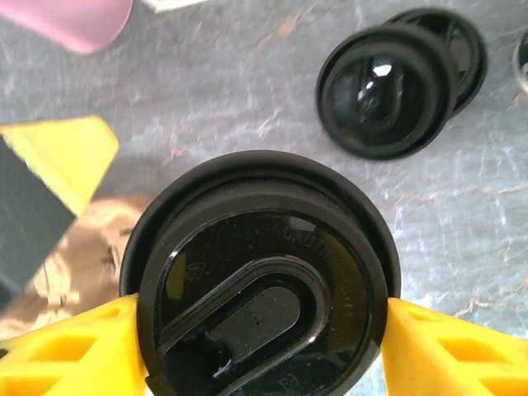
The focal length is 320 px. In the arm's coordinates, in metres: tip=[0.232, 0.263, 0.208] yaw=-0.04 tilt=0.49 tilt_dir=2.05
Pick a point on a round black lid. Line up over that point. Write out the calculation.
Round black lid: pixel (264, 280)
Spot straight below the gripper: (268, 316)
Error right in the picture ~ 0.001 m
Error up in the picture ~ 0.012 m
Picture right, in the arm's axes = (cos(yaw), sin(yaw)) = (cos(-0.04), sin(-0.04)) = (0.999, -0.040)
Picture up, in the arm's axes = (-sin(yaw), cos(yaw)) = (0.040, 0.999)
Move = error right * picture right + error up * picture up = 0.001 * (0.999, -0.040) + 0.012 * (0.040, 0.999) = (0.001, 0.012) m
Target = tip + move = (0.232, 0.263) + (0.001, 0.012) = (0.233, 0.275) m
Distance to move = sqrt(0.001**2 + 0.012**2) = 0.012 m
Lined up before moving (within 0.02 m)? 0.012 < 0.02, so yes
